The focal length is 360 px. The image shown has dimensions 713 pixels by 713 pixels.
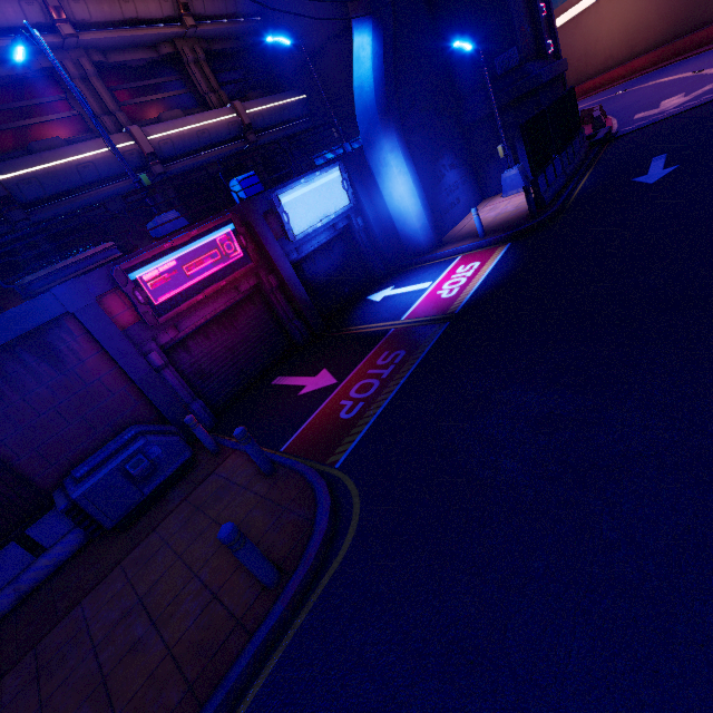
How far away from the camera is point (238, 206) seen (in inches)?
419

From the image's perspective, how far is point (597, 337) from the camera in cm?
589

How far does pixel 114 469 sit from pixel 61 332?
3.36 metres

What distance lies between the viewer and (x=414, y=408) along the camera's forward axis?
6555 millimetres

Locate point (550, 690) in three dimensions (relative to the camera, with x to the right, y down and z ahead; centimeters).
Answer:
(150, 258, 276)

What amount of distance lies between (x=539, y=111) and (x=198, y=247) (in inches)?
492

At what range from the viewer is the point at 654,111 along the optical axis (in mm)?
17953

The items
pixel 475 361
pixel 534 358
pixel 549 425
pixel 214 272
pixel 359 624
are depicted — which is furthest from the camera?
pixel 214 272

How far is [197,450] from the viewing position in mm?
8867

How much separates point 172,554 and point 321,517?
2.89m

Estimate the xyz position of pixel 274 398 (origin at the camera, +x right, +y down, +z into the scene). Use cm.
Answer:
(-227, 116, 988)

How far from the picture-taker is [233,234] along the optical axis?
10250 millimetres

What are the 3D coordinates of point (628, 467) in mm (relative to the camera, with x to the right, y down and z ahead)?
(2977, 1212, 3896)

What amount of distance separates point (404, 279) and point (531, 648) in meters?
12.0

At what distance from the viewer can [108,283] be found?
831 centimetres

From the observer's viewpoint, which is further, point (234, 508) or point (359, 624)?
point (234, 508)

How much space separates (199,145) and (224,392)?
11337mm

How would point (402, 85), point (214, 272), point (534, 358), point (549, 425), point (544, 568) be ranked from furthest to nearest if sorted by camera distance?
point (402, 85) > point (214, 272) > point (534, 358) > point (549, 425) > point (544, 568)

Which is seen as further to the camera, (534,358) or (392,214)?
(392,214)

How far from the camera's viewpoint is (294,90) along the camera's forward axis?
18750 mm

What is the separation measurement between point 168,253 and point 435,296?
7335 mm

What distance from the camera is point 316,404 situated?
8414 millimetres

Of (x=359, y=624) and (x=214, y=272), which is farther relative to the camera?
(x=214, y=272)
